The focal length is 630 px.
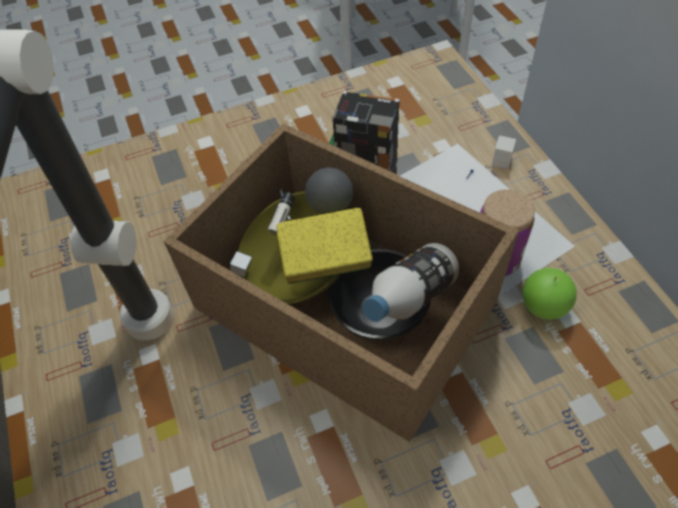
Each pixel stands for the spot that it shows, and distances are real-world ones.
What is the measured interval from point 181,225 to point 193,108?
4.597ft

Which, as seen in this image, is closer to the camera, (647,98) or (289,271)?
(289,271)

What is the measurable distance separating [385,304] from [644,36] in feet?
2.52

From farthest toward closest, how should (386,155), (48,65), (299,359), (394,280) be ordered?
(386,155) → (299,359) → (394,280) → (48,65)

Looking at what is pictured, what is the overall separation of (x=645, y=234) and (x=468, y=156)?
0.47 metres

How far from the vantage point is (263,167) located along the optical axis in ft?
3.06

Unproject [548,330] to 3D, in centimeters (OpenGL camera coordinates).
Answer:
(30.2, -11.1, -91.2)

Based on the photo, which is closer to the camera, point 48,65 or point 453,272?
point 48,65

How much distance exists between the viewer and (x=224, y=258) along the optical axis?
0.95 meters

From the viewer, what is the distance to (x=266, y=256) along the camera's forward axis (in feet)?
3.16

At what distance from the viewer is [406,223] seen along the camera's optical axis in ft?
3.03

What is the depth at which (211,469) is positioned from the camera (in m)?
0.82

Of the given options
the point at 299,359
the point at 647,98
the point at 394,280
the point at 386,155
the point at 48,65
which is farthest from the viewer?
the point at 647,98

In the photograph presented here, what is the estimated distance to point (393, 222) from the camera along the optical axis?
0.94 metres

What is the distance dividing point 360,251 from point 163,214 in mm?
420

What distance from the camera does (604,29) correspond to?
3.999 ft

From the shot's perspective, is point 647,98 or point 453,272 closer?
point 453,272

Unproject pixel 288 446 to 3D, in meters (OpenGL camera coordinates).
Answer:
(-0.066, -0.254, -0.832)

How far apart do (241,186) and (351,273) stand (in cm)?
20.6

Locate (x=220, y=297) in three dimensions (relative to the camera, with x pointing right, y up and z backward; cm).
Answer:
(-16.0, -5.9, -85.4)

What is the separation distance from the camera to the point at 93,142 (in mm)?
2062

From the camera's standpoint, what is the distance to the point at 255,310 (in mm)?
808

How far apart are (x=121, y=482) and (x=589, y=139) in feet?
3.74
